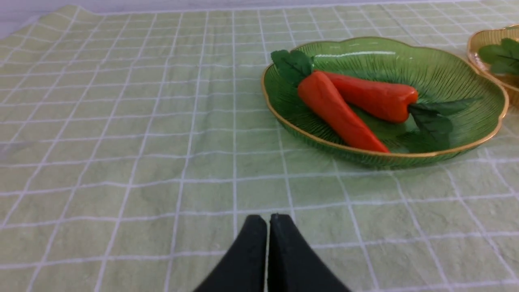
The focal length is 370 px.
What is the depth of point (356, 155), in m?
0.318
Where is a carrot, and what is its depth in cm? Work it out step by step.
Position in the image: (318, 92)
Edge pixels: (316, 114), (340, 94)
Size in pixels = sqrt((340 - 316)^2 + (114 - 94)^2) = 31 px
Physical size ≈ 3.2 cm
Distance = focal length * physical size / size in pixels = 370 * 3.2 / 31 = 38.2 cm
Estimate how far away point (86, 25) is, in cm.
64.8
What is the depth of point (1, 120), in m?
0.427
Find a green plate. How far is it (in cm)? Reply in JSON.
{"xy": [379, 59], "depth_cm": 47.8}
